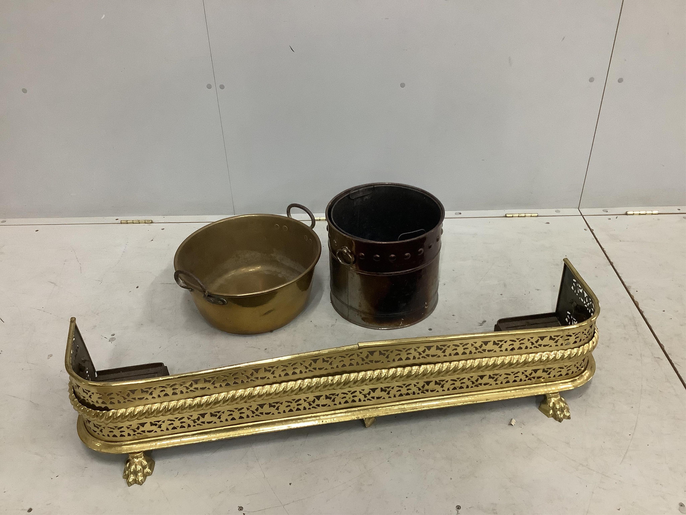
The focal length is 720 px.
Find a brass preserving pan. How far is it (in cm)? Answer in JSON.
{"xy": [249, 270], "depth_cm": 201.0}
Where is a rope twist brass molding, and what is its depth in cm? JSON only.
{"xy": [329, 382], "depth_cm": 154.4}
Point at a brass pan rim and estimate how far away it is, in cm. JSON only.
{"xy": [264, 291], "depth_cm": 166.9}
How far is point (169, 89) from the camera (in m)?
2.07
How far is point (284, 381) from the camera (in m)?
1.54
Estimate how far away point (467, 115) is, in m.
2.12
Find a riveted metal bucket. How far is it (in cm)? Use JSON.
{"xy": [385, 254], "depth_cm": 165.2}
